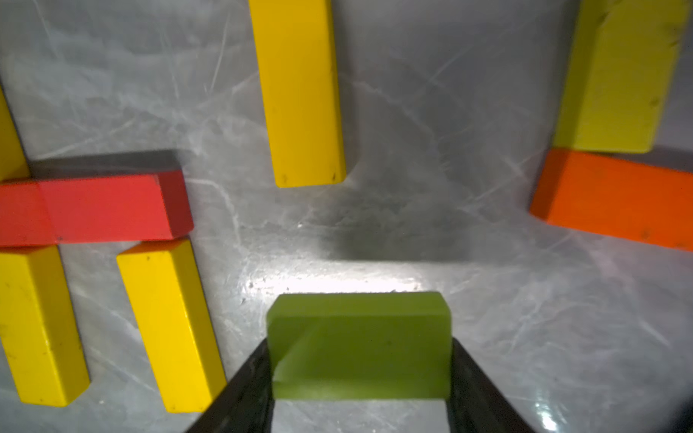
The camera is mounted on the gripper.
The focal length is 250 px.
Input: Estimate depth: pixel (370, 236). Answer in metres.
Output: 0.127
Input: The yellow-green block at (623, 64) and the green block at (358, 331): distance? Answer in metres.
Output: 0.133
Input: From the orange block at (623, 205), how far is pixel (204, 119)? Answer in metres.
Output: 0.187
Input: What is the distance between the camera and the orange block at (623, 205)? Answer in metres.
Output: 0.104
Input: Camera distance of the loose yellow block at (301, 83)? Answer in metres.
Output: 0.099
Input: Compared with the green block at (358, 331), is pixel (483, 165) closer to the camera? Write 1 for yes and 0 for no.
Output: 0
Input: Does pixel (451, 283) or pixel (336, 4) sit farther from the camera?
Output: pixel (451, 283)
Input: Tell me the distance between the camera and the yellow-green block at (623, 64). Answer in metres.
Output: 0.092
